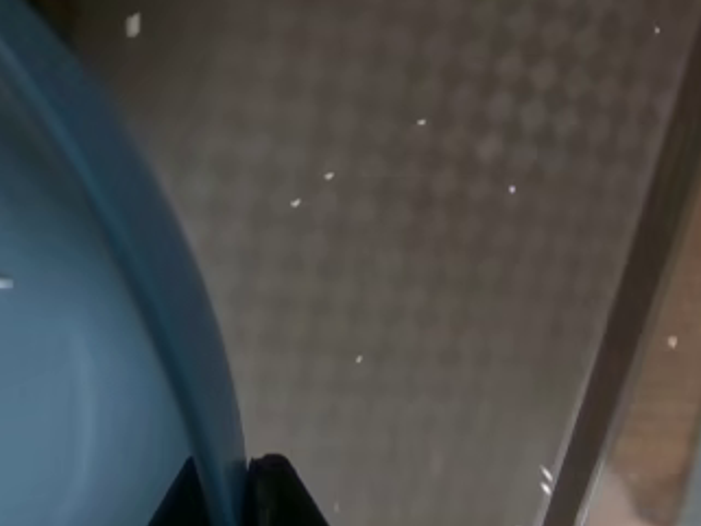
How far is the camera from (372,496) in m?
0.35

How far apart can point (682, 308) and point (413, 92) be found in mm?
197

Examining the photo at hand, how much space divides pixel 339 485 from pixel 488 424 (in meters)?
0.08

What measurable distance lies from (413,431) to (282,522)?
28.3 centimetres

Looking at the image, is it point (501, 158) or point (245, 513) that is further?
point (501, 158)

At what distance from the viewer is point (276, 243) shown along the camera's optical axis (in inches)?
11.55

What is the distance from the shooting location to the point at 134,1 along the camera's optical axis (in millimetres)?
244

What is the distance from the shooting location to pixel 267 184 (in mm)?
285

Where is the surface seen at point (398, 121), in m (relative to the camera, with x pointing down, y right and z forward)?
(-0.059, 0.019, 0.301)

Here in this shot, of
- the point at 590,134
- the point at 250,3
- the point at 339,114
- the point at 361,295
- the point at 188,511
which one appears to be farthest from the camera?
the point at 590,134

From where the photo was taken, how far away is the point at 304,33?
0.27 meters

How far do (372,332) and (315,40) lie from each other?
0.13 metres

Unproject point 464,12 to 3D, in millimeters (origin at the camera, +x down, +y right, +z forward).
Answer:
(-103, 45, 300)

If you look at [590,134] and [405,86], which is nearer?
[405,86]

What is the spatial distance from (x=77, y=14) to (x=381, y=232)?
0.15 metres

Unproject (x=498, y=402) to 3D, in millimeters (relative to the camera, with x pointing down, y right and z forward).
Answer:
(68, 70, 365)

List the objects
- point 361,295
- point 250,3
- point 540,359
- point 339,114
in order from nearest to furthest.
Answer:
1. point 250,3
2. point 339,114
3. point 361,295
4. point 540,359

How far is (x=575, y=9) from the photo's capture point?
1.055ft

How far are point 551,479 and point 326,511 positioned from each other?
0.412 feet

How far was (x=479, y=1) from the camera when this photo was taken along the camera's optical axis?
0.30 meters

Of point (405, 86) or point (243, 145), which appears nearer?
point (243, 145)

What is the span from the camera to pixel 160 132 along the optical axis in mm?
261

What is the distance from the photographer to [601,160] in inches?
13.77
